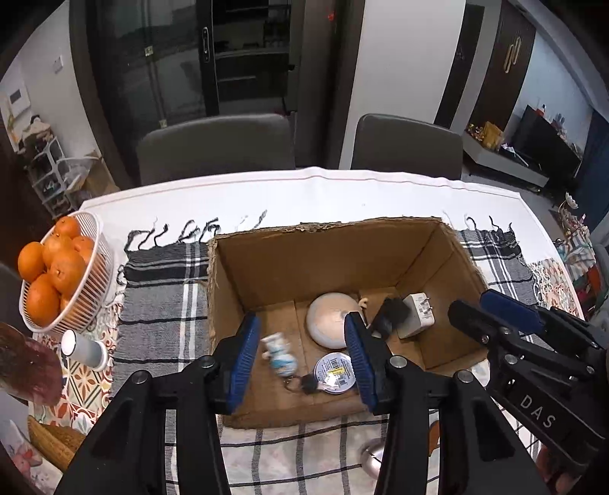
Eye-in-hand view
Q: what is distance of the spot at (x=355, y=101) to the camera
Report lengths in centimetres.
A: around 105.0 centimetres
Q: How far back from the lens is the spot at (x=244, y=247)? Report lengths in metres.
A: around 0.197 metres
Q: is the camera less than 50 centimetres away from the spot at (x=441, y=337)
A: yep
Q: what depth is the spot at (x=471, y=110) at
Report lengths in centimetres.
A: around 166.6 centimetres
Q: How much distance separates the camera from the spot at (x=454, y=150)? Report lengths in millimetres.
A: around 534 millimetres
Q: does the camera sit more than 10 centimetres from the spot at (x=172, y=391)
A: nope
